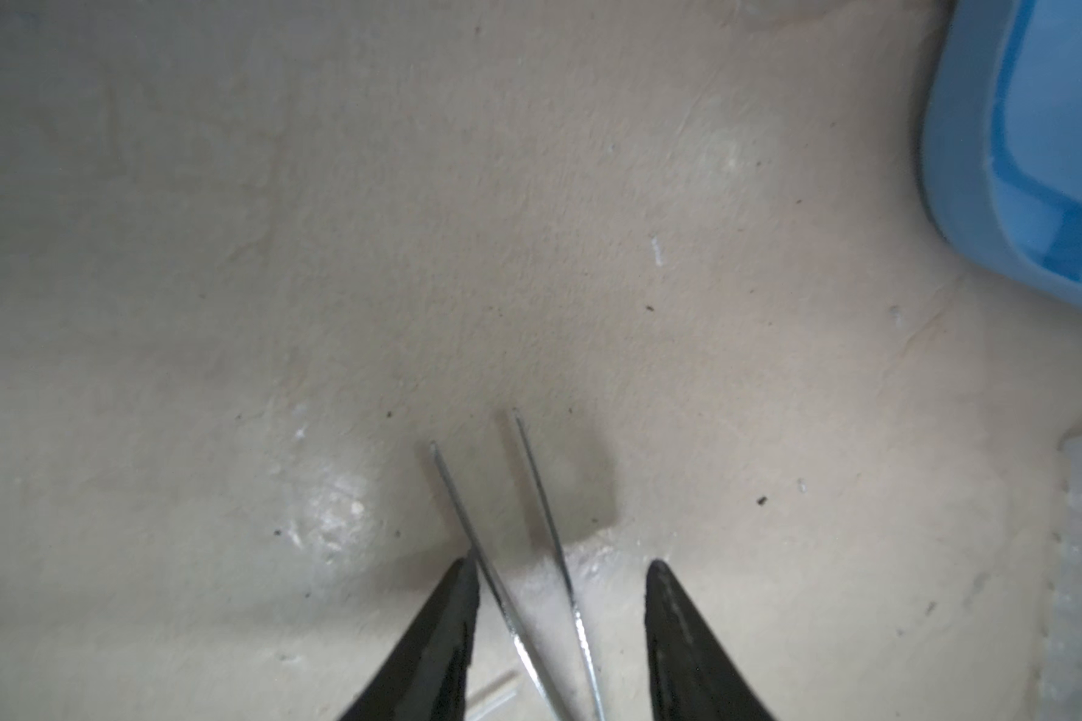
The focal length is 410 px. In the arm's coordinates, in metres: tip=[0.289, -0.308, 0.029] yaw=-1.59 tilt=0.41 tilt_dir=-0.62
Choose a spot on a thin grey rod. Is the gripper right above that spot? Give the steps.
Thin grey rod: at (582, 637)
Spot straight below the gripper: (545, 556)
Gap right in the picture ≈ 0.010 m
Gap up in the picture ≈ -0.025 m
Picture right, in the arm's axes = (cos(yaw), sin(yaw)) = (cos(-1.59), sin(-1.59)) = (-0.019, -1.000)
Picture up, in the arm's axes = (-sin(yaw), cos(yaw)) = (1.000, -0.019)
Move = gap right × picture right + gap up × picture up = 0.010 × (-0.019, -1.000) + (-0.025) × (1.000, -0.019) = (-0.025, -0.010) m
Target = tip + move = (0.289, -0.308) + (-0.025, -0.010) = (0.264, -0.318) m
Length of the move = √((-0.025)² + (-0.010)²) = 0.027 m
Lined up (within 0.02 m)? 0.027 ≥ 0.02, so no
